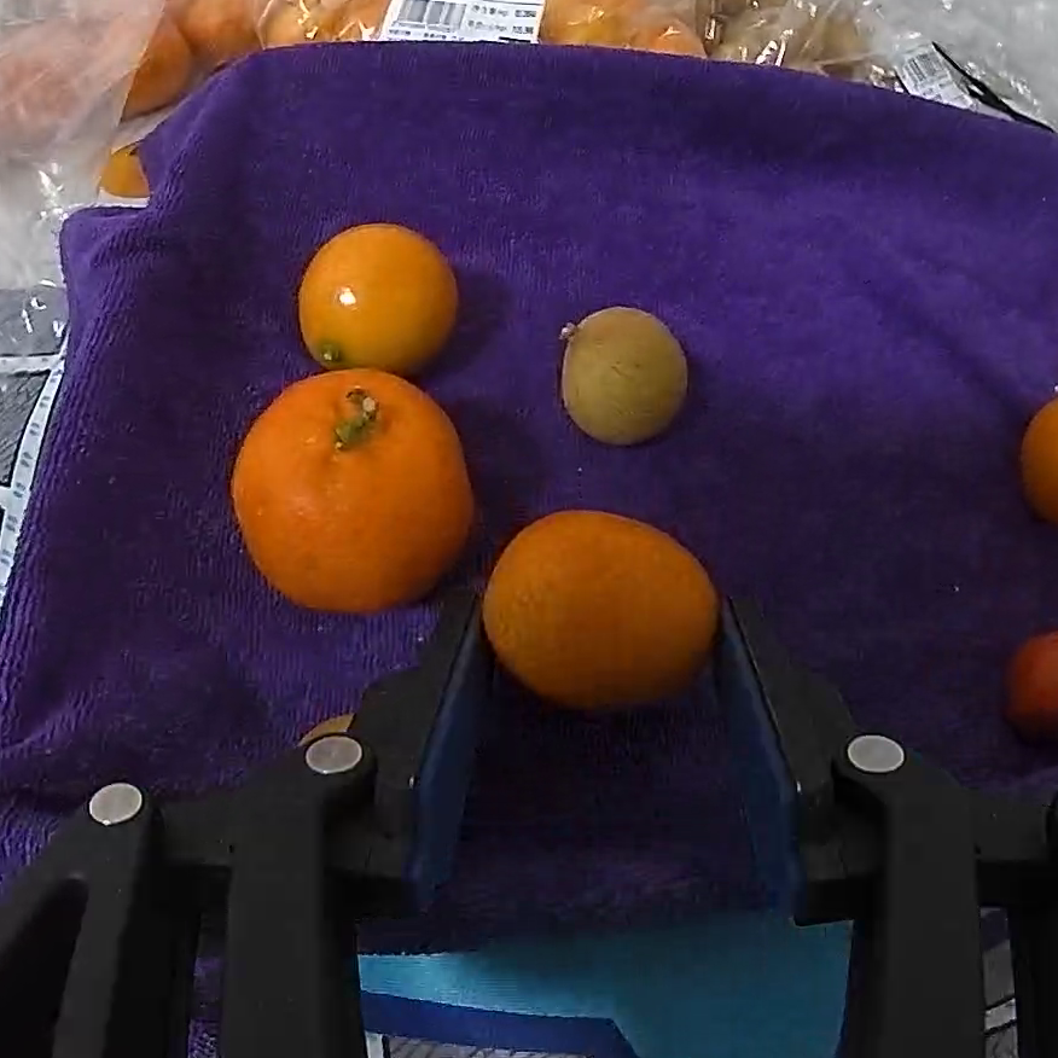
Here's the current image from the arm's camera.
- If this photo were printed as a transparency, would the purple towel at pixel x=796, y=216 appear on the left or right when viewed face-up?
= right
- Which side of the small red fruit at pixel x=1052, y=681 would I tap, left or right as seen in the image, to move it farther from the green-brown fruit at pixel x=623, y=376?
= left
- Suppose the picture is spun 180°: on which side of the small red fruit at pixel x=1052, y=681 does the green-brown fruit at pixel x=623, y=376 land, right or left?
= right
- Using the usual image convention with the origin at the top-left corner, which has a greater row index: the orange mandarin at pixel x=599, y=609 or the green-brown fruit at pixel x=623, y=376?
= the orange mandarin
